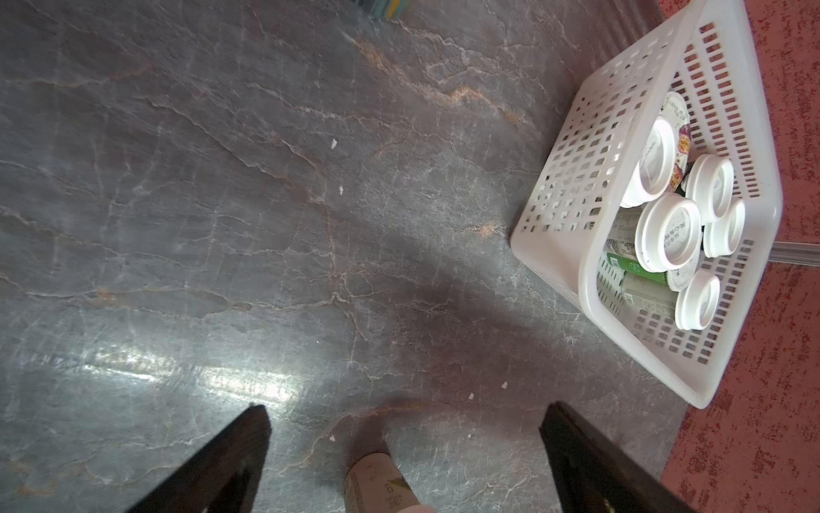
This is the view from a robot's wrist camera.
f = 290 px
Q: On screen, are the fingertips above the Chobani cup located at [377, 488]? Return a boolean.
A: True.
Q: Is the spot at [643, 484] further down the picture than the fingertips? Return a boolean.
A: True.
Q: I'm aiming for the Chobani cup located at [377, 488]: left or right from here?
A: Should be left.
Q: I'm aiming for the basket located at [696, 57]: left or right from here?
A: Should be right.
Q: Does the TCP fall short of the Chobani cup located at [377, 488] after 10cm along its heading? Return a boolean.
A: False
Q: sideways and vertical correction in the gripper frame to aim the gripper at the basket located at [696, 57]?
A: Move the gripper 260mm right and 119mm up.
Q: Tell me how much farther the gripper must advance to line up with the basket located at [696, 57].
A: Roughly 242mm ahead of the tips.
